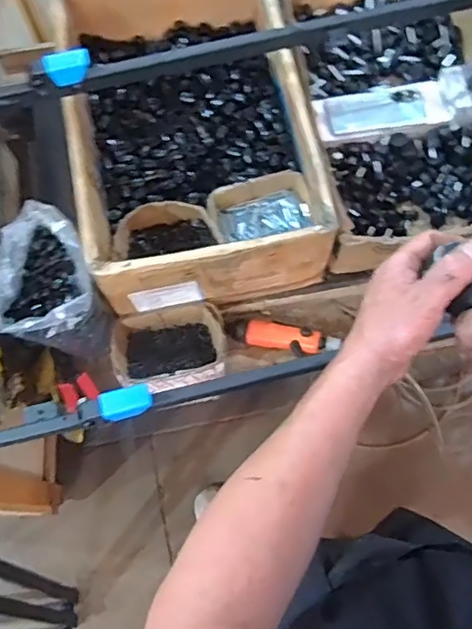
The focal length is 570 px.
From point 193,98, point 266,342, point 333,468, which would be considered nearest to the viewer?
point 333,468

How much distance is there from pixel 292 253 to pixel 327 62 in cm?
45.3

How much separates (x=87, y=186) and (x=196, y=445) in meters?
0.858

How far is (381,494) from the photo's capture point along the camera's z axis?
1499 mm

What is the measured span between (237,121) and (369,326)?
2.011ft

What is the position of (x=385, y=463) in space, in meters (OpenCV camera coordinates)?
(0.401, 0.401, 1.509)

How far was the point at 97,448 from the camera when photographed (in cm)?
146.1

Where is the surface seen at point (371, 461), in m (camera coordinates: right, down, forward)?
(0.365, 0.395, 1.510)

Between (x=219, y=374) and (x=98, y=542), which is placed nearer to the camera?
(x=219, y=374)

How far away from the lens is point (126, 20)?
103.6cm

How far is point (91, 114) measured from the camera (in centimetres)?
99.6

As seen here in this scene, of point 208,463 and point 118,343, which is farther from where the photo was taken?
point 208,463

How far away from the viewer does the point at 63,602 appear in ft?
4.280

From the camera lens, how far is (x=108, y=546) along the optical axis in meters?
1.463

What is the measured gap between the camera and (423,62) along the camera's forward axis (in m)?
1.047

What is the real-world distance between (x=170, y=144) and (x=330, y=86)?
31.1cm

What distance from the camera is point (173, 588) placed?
404 millimetres

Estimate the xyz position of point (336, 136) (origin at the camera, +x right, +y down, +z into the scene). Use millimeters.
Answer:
(164, -291, 939)

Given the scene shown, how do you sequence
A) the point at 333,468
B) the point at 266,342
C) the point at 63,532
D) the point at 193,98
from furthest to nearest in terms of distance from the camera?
1. the point at 63,532
2. the point at 193,98
3. the point at 266,342
4. the point at 333,468

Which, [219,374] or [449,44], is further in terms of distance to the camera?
[449,44]

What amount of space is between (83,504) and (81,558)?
13.5cm

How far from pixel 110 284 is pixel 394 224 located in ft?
1.569

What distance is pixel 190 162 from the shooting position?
0.996 m
